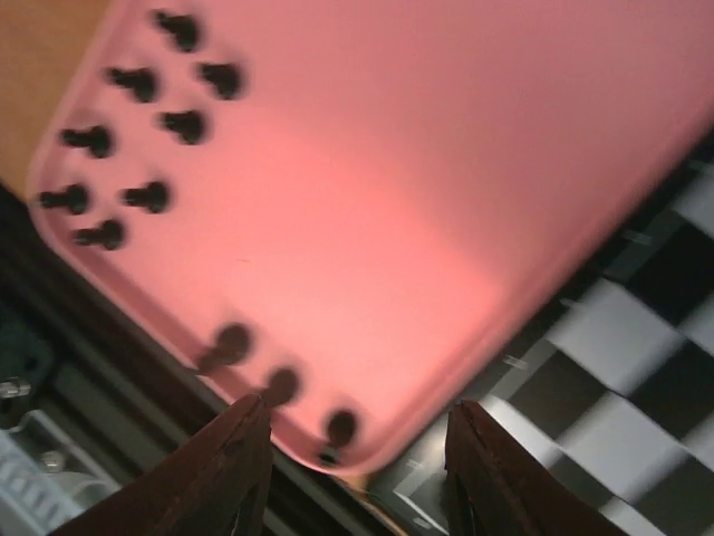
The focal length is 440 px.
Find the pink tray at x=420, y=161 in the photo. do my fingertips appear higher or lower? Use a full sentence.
The fingertips are lower in the photo.
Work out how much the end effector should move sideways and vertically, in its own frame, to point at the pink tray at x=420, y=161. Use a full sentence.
In the end effector's frame, pointing the fingers straight at the pink tray at x=420, y=161 calls for a shift of 2.3 cm to the right and 3.2 cm up.
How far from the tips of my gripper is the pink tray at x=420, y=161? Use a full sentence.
The distance separating the pink tray at x=420, y=161 from the fingertips is 12.2 cm.
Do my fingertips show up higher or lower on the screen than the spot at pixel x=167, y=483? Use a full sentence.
In the frame, the fingertips appear higher than the spot at pixel x=167, y=483.
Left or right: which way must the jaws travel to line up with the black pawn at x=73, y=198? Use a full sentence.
The lateral correction needed for the black pawn at x=73, y=198 is to the left.
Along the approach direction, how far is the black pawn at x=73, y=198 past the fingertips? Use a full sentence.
Ignoring sideways offset, the black pawn at x=73, y=198 is ahead of the fingertips along the gripper's pointing direction by 13.4 cm.
